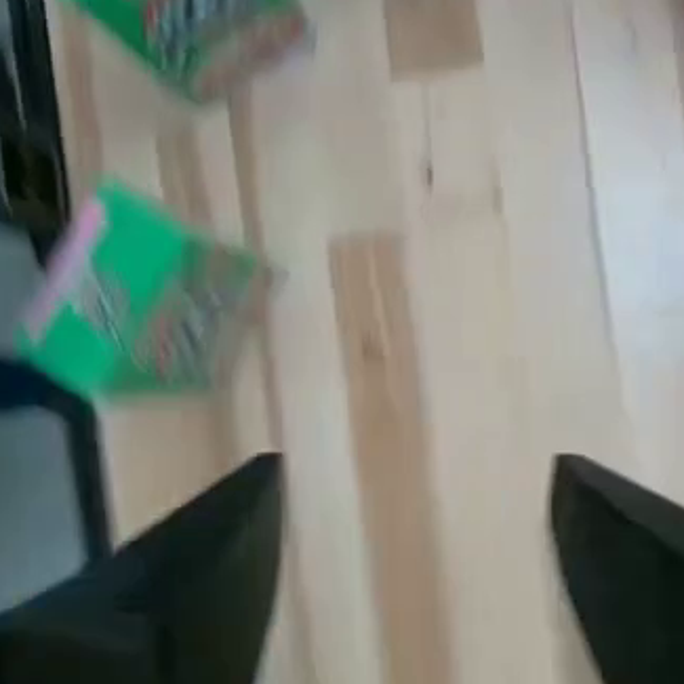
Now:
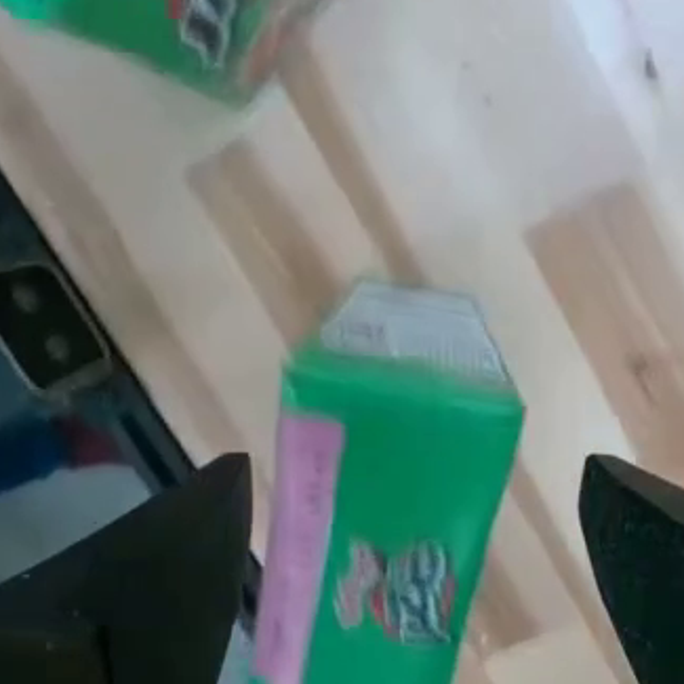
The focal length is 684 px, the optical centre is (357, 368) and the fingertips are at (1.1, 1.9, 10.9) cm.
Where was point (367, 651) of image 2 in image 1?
[88, 334]
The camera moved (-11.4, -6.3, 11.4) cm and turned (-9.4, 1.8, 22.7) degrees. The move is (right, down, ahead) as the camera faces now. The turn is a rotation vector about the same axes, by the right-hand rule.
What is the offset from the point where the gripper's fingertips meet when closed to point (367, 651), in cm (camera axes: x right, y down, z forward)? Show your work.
Same point in image 1: (88, 334)
Lens distortion: small
Without the rotation = (88, 334) rotated by (9.4, -1.8, -22.7) degrees = (47, 336)
Parallax in x = 47 - 367 = -320 px
Pixels from centre = 47 - 357 = -310 px
Depth = (focal length · move right - pixels from centre · move ahead) / parallax = (684 · (-11.4) - (-310) · 11.4) / (-320) = (-7797.6 - (-3534)) / (-320) = -4263.6 / (-320) = 13.3 cm
Right of the camera = (x - centre x) · depth / focal length = (367 - 357) · 13.3 / 684 = 0.2 cm
Down from the camera = (y - centre y) · depth / focal length = (651 - 368) · 13.3 / 684 = 5.5 cm
From the fingertips = (right, down, depth) - fingertips = (0.2, 5.5, 13.3) - (1.1, 1.9, 10.9) = (-0.9, 3.6, 2.4) cm
Between the fingers? no
